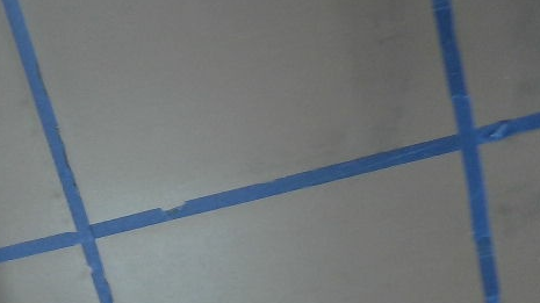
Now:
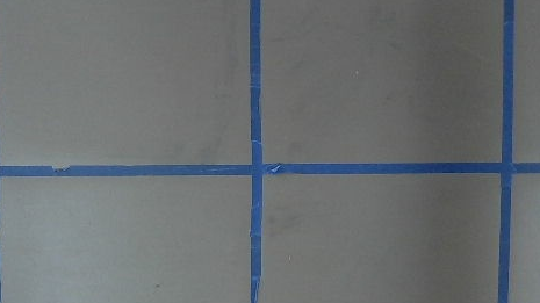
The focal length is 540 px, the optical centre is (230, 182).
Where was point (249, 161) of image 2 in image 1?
[452, 130]
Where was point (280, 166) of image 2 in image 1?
[505, 125]
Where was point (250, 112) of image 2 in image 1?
[439, 52]
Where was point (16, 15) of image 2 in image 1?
[50, 3]
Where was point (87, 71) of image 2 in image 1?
[173, 58]
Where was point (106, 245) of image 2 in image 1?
[264, 297]
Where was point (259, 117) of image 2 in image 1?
[456, 58]
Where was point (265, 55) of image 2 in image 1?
out of view
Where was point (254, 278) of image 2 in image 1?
[492, 298]
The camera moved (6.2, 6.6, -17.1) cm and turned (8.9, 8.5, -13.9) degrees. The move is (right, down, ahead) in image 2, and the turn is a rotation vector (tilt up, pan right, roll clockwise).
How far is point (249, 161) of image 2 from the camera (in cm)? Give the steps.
Same point in image 1: (452, 130)
Lens distortion: small
Without the rotation = (452, 130) rotated by (-8.9, -8.5, 13.9) degrees = (360, 257)
Parallax in x = 360 − 249 = 111 px
Pixels from centre = 360 − 230 = 130 px
Depth = (focal length × move right − pixels from centre × move ahead) / parallax = (540 × 6.2 − 130 × (-17.1)) / 111 = (3348 − (-2223)) / 111 = 5571 / 111 = 50.2 cm
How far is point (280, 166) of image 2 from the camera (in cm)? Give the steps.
Same point in image 1: (505, 125)
Lens distortion: small
Without the rotation = (505, 125) rotated by (-8.9, -8.5, 13.9) degrees = (407, 264)
Parallax in x = 407 − 280 = 127 px
Pixels from centre = 407 − 230 = 177 px
Depth = (focal length × move right − pixels from centre × move ahead) / parallax = (540 × 6.2 − 177 × (-17.1)) / 127 = (3348 − (-3026.7)) / 127 = 6374.7 / 127 = 50.2 cm
